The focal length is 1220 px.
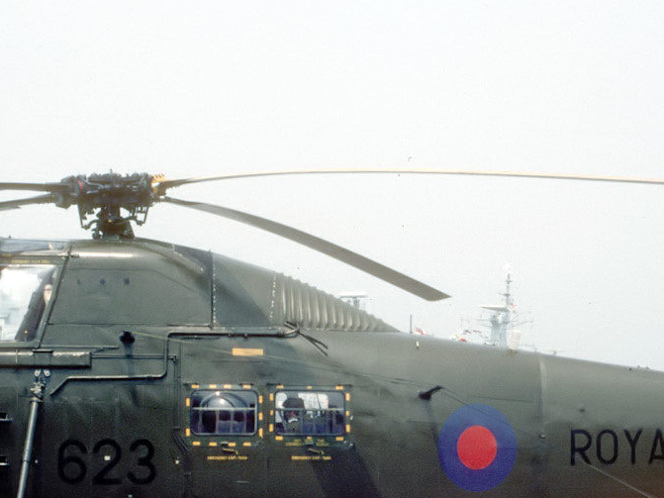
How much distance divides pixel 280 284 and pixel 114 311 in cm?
201

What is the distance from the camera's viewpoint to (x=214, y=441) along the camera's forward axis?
46.0 ft

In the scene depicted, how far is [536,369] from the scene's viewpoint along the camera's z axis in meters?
14.6

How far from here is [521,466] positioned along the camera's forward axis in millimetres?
14283

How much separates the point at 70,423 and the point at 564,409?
5790 mm

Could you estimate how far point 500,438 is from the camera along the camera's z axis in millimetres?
14303

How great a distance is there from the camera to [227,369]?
14215 millimetres

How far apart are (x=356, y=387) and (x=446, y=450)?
130 centimetres

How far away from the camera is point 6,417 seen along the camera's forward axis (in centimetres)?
1392

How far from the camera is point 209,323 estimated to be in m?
14.4

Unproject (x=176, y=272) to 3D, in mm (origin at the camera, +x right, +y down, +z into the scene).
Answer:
(-1839, 293, 14591)

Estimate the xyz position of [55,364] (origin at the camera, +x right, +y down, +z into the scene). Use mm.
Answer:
(-3166, 1338, 14080)

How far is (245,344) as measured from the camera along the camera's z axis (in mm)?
14367

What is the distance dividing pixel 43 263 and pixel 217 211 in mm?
2332

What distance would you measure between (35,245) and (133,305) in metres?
1.38

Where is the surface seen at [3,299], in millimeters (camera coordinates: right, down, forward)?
(-3802, 598, 14310)

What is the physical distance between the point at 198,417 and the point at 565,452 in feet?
14.4

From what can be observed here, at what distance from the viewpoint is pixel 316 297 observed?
596 inches
